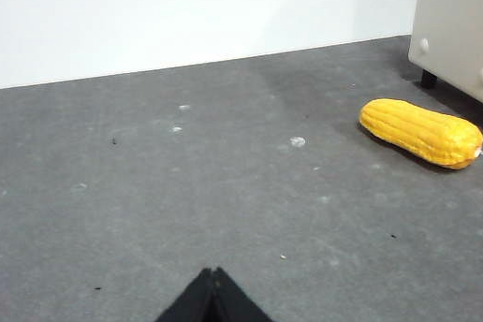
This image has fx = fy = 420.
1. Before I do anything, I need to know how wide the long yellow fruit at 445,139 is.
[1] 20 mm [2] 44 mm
[2]
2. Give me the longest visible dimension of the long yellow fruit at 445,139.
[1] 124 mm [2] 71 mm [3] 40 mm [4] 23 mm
[1]
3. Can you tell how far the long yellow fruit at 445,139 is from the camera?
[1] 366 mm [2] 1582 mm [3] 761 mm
[1]
